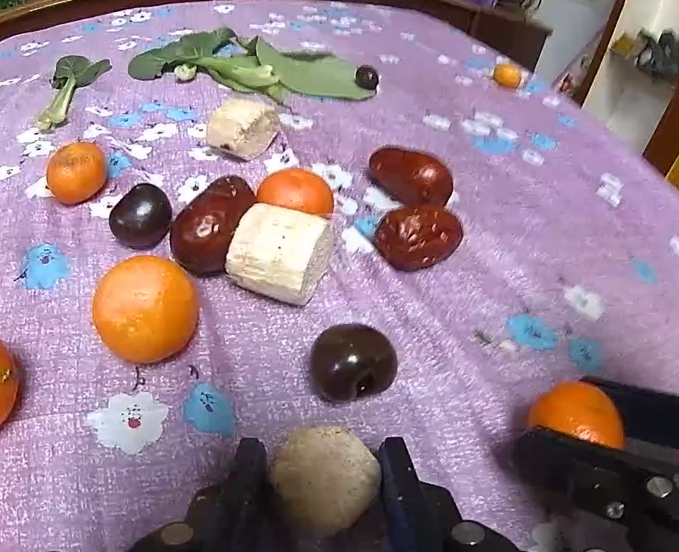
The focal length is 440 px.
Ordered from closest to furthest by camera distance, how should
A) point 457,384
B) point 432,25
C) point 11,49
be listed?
point 457,384, point 11,49, point 432,25

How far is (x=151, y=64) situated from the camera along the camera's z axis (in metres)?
0.320

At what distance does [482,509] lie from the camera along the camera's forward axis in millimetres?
120

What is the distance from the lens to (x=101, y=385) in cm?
13.0

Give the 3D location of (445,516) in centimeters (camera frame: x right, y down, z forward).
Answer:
(2.3, 4.9, 7.9)

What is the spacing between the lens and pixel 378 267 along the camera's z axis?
0.610 ft

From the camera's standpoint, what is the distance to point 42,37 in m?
0.430

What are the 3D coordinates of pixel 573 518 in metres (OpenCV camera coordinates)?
(0.084, 0.082, 0.119)

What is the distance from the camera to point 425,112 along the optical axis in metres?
0.330

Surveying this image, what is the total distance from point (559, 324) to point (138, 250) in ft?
0.638

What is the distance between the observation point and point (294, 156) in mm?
234

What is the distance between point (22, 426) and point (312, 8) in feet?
2.106

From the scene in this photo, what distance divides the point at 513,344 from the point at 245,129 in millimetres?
166

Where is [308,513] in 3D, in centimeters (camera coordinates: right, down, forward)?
(-0.8, 6.0, 9.8)

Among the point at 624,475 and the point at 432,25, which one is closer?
the point at 624,475

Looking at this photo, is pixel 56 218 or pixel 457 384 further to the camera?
pixel 56 218

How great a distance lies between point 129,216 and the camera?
16.5cm

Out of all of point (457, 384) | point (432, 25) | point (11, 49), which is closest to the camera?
point (457, 384)

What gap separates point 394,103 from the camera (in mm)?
331

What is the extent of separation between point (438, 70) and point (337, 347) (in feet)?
1.326

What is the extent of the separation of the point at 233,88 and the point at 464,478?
0.982 feet

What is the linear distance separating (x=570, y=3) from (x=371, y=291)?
1758 millimetres

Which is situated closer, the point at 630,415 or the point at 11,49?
the point at 630,415
